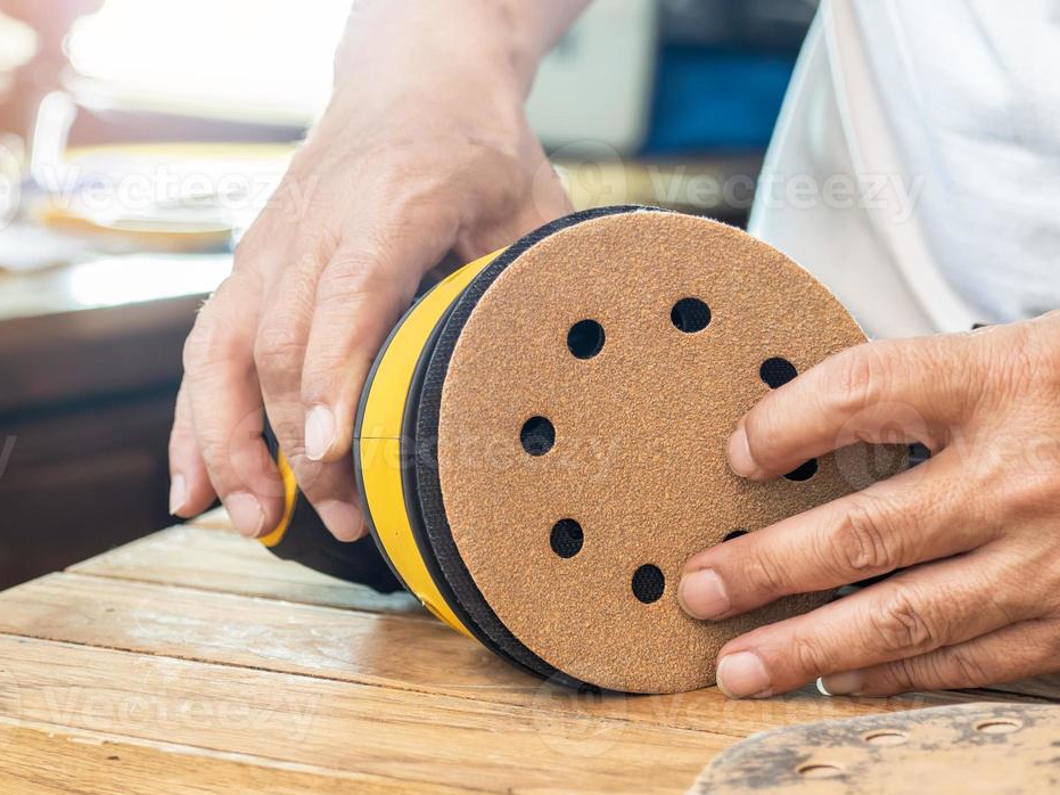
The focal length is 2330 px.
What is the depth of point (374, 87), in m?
0.75
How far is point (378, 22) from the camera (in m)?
0.78
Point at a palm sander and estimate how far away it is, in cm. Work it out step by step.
Location: (585, 443)
Edges: (379, 589), (806, 272)
Size in pixels = sqrt((806 - 379)^2 + (589 - 272)^2) = 532 px
Real size ≈ 13.9 cm
Depth = focal length * real size / size in pixels = 2330 * 13.9 / 532 = 60.9 cm
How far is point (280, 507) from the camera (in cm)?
69.3
